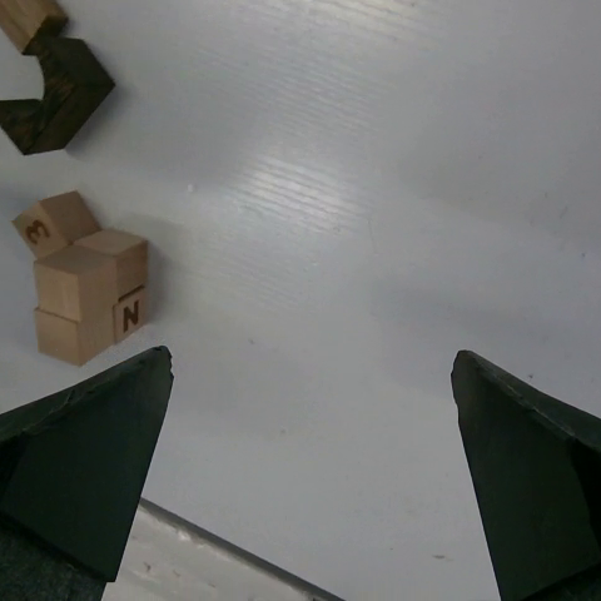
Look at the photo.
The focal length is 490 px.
Relative to the gripper, the pale tan block at pixel (69, 341) is on the left.
The vertical direction in the picture that takes the plain cube at pixel (77, 278) to the dark brown block at pixel (40, 125) is up.
In the image, the sideways direction toward the plain cube at pixel (77, 278) for the gripper is left.
the location of the pale tan block at pixel (69, 341) relative to the dark brown block at pixel (40, 125), in camera left/right, up/down, forward/back: 8 millimeters right, 115 millimeters down and 14 millimeters forward
